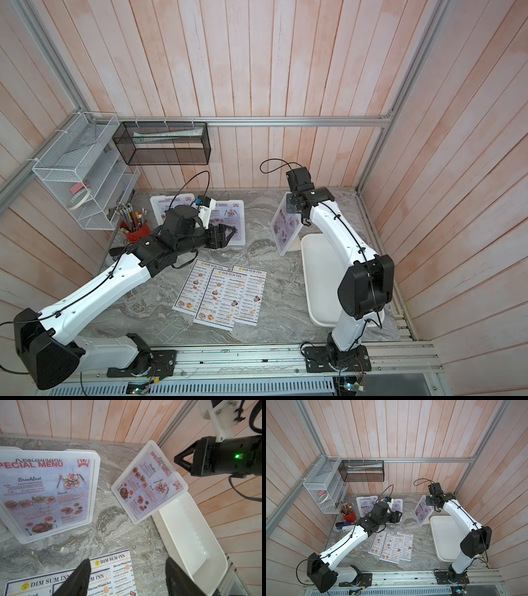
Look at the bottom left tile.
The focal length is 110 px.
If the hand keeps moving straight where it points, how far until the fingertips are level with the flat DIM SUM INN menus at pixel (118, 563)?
15.4 cm.
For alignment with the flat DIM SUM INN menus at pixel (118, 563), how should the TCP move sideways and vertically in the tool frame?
Left by 2.9 cm, then down by 22.0 cm.
